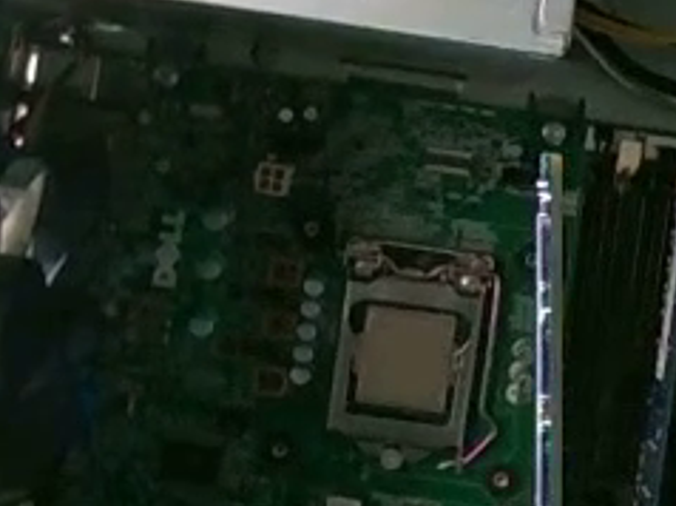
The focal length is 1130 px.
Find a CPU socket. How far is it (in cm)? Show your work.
Location: (418, 311)
Opposite edges: (404, 444), (424, 249)
Size in pixels = √((424 - 404)² + (444 - 249)²) = 196 px
Actual size ≈ 6.5 cm
Distance = focal length · actual size / size in pixels = 1130 · 6.5 / 196 = 37.5 cm
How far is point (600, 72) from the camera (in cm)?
38.9
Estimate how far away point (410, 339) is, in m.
0.373
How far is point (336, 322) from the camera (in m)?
0.375
